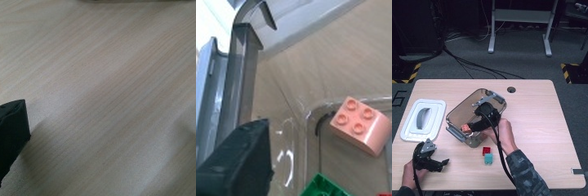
Let me know the depth of point <196, 192>. In m, please. Answer: 0.069 metres
Report the depth value at the brick @ <361, 125>. In m, please. Answer: 0.239 metres
Quick one: point <302, 176> or point <233, 161>, which is farther out from the camera? Answer: point <302, 176>
Can you tell how far point <206, 138> is from the camera (m)? Answer: 0.154 metres
From where the camera stands, is point <276, 34> or point <325, 167> closer? Answer: point <276, 34>
What depth does the camera see point <292, 38> at (m)? Answer: 0.211 metres
Straight-line distance, point <233, 161> to the brick @ <361, 125> (m)? Answer: 0.179 metres
